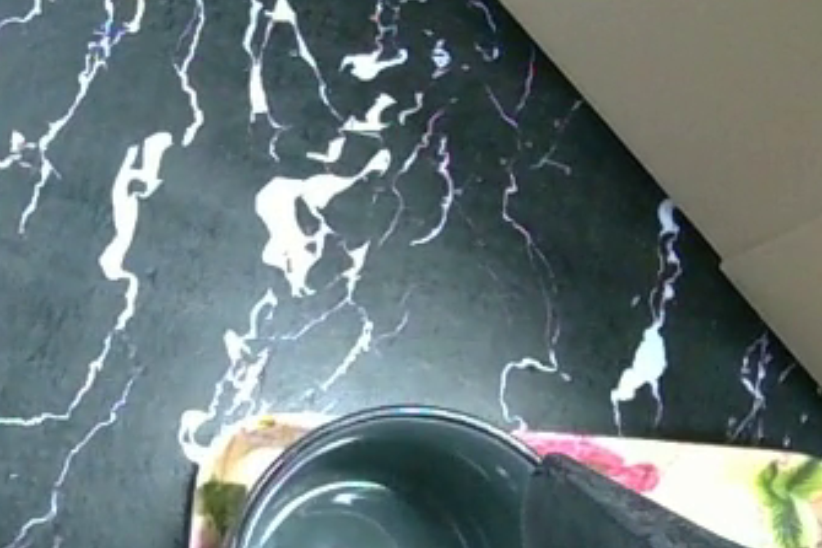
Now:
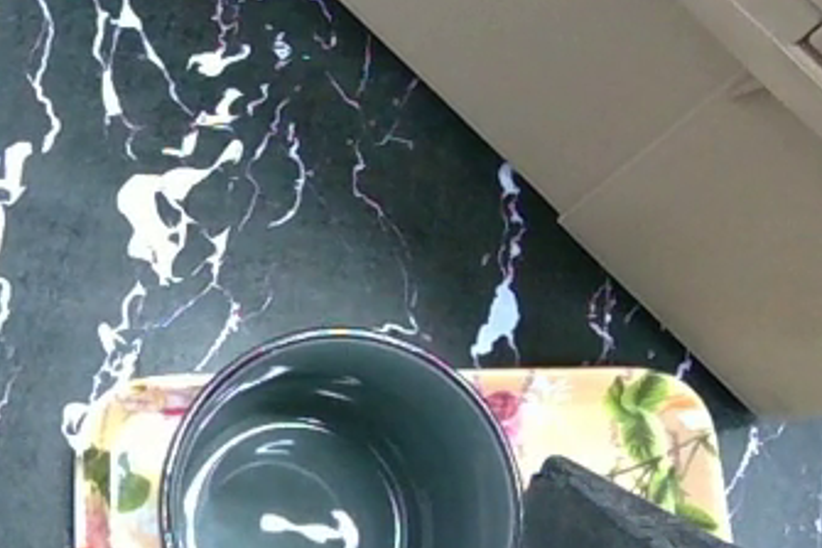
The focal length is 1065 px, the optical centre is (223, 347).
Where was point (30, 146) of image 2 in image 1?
[170, 137]
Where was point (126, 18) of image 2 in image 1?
[281, 11]
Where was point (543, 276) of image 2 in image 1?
[695, 323]
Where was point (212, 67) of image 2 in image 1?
[366, 70]
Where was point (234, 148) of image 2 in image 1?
[381, 158]
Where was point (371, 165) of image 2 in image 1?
[524, 189]
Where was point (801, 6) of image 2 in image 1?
out of view
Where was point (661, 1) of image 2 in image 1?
out of view
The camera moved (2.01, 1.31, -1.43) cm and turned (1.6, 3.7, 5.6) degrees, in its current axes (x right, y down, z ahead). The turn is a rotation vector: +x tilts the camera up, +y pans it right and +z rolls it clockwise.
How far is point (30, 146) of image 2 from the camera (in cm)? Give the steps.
Match in image 1: (170, 137)
Lens distortion: small
Without the rotation = (170, 137) rotated by (-1.6, -3.7, -5.6) degrees = (82, 176)
Disparity in x = 82 − 30 = 52 px
Pixels from centre = 82 − 223 = -141 px
Depth = (focal length × move right − pixels from centre × move ahead) / disparity = (1065 × 2.01 − (-141) × (-1.43)) / 52 = (2140.65 − 201.63) / 52 = 1939.02 / 52 = 37.3 cm
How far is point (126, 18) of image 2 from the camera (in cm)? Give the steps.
Match in image 1: (281, 11)
Lens distortion: small
Without the rotation = (281, 11) rotated by (-1.6, -3.7, -5.6) degrees = (181, 43)
Disparity in x = 181 − 126 = 55 px
Pixels from centre = 181 − 223 = -42 px
Depth = (focal length × move right − pixels from centre × move ahead) / disparity = (1065 × 2.01 − (-42) × (-1.43)) / 55 = (2140.65 − 60.06) / 55 = 2080.59 / 55 = 37.8 cm
